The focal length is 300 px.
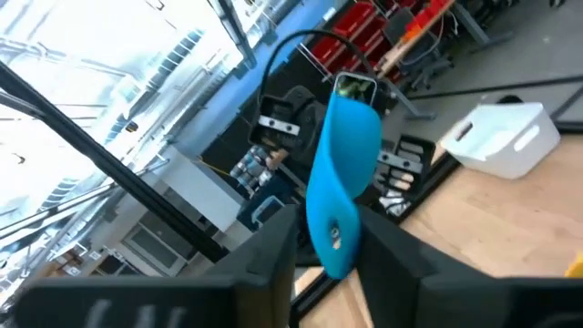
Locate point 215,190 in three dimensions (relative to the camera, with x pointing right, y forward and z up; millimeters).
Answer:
(-1369, 5211, -439)

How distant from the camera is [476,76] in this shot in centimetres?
311.1

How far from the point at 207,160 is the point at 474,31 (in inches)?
167.37

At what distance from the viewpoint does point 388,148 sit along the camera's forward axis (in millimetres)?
290

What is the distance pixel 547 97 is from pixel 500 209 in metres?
2.075

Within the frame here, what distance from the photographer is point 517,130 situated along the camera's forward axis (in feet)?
1.771

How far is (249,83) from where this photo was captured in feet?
16.202

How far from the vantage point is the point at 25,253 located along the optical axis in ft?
11.575

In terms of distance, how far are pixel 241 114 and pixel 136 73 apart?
169.8 cm

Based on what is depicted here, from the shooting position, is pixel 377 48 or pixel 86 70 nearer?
pixel 86 70

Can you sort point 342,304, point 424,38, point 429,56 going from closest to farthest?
point 342,304, point 424,38, point 429,56

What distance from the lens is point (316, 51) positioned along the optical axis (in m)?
4.540

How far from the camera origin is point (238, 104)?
16.387ft

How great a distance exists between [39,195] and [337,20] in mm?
4743

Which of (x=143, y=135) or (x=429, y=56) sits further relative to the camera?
(x=143, y=135)

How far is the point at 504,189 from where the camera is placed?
575mm

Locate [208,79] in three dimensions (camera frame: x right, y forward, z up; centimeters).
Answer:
(-136.0, 472.1, 138.4)
